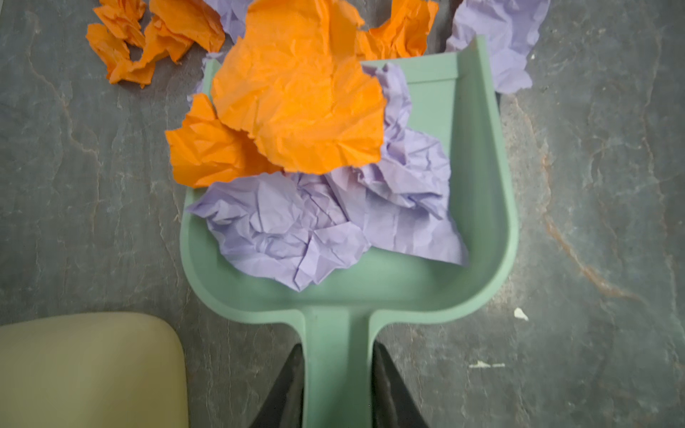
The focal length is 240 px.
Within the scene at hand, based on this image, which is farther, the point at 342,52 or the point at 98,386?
the point at 98,386

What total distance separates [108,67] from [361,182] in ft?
1.001

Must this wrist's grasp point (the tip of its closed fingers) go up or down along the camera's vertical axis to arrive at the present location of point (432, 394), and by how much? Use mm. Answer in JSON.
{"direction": "down", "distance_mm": 79}

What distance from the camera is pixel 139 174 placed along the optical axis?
0.237m

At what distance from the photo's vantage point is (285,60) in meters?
0.093

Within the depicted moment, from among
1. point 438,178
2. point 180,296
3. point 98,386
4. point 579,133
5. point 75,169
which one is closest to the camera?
point 438,178

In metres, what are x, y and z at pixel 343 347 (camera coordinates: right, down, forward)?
(0.001, 0.044, 0.087)

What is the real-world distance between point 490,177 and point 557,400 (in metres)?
0.186

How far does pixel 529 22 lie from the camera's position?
18.8 cm

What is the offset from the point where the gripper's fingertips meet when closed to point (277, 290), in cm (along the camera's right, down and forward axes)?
(-3.1, -1.6, 3.0)

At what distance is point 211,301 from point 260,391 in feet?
0.507

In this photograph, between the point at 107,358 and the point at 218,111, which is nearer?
the point at 218,111

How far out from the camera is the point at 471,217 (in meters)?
0.112

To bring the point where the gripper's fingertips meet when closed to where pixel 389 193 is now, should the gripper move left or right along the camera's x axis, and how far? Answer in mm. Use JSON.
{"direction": "right", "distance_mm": 23}

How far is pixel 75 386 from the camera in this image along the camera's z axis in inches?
5.31

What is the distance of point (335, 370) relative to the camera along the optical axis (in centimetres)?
8.4

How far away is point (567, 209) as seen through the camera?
0.184m

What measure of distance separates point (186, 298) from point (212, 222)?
159 mm

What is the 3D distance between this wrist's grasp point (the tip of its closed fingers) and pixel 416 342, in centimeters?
12.3

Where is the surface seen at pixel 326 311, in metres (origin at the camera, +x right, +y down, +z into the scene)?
(-0.005, 0.035, 0.094)

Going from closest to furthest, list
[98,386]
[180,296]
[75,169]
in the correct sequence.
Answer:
[98,386]
[180,296]
[75,169]

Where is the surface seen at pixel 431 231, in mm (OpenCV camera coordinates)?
(43, 6, 113)

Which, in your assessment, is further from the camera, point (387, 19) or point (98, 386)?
point (387, 19)

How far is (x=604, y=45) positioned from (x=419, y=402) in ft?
0.988

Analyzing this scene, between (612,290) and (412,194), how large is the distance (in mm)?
191

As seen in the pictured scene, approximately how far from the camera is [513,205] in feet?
0.299

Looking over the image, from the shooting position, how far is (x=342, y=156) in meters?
0.084
